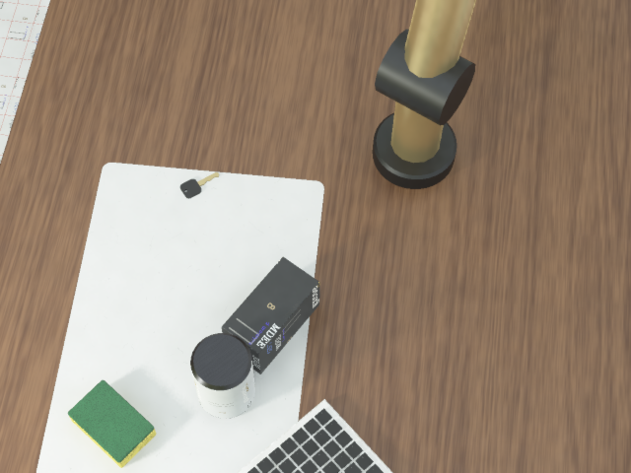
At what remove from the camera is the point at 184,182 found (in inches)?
64.54

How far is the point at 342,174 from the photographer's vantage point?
1651 millimetres

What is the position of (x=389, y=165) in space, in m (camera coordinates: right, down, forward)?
(0.103, -0.099, 1.619)

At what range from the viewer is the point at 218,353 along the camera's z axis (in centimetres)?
140.7

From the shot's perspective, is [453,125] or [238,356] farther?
[453,125]

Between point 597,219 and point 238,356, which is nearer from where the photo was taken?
point 238,356

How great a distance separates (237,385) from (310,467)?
14.4 cm

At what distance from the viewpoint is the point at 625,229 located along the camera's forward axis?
161.4 centimetres

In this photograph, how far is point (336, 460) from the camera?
1.441 meters

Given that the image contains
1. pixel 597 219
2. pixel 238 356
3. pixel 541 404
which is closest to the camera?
pixel 238 356

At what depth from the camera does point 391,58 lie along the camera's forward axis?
1467 millimetres

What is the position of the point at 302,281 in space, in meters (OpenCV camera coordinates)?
(-0.017, 0.057, 1.494)

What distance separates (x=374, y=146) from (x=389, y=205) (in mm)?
86

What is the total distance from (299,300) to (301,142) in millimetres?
290

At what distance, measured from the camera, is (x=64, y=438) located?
1.470 metres

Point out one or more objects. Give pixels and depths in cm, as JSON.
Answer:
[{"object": "key", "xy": [195, 185], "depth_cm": 163.7}, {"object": "sponge", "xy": [111, 423], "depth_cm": 145.0}]

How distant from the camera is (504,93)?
171.8 centimetres

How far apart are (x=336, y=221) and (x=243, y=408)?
0.998 feet
